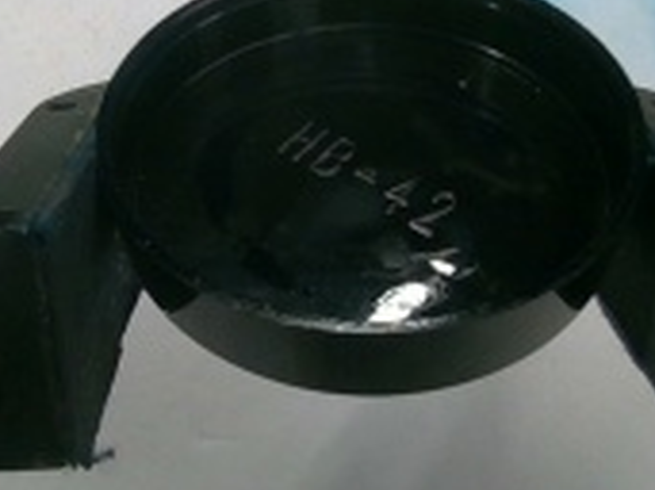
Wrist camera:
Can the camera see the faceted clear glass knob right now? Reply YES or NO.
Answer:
NO.
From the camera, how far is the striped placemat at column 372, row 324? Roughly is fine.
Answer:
I can't tell, because I don't see any striped placemat.
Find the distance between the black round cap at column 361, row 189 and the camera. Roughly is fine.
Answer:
It's 10cm away.
